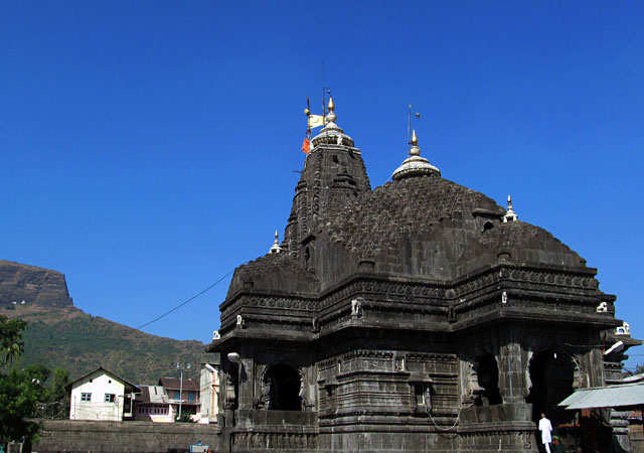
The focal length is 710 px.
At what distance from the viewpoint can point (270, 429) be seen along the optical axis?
84.0ft

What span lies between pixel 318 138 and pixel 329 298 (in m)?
11.8

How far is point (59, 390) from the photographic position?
225ft

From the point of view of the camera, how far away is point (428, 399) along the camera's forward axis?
953 inches

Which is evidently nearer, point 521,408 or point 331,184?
point 521,408

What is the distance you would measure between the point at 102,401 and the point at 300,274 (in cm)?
3505

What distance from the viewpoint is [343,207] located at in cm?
3000

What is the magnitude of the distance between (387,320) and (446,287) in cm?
269

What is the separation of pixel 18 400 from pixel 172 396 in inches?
1696

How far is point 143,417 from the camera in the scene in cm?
6316

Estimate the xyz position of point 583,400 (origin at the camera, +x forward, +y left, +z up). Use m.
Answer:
(21.92, -8.07, -5.36)

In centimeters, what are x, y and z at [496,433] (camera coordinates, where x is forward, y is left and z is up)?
(2231, -549, -650)

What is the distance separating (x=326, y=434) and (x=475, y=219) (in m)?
9.74

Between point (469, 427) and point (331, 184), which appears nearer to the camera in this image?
point (469, 427)

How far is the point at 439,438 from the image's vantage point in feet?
79.2

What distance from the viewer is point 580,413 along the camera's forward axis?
2277 centimetres

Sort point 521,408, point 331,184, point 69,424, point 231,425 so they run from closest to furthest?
point 521,408 → point 231,425 → point 331,184 → point 69,424

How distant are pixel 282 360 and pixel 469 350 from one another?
7020mm

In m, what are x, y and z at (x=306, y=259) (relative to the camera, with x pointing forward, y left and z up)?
(29.91, 0.66, -1.38)

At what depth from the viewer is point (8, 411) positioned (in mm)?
26375

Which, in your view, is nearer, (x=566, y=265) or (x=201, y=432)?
(x=566, y=265)

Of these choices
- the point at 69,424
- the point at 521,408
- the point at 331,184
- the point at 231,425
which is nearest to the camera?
the point at 521,408

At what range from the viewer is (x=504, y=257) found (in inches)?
917
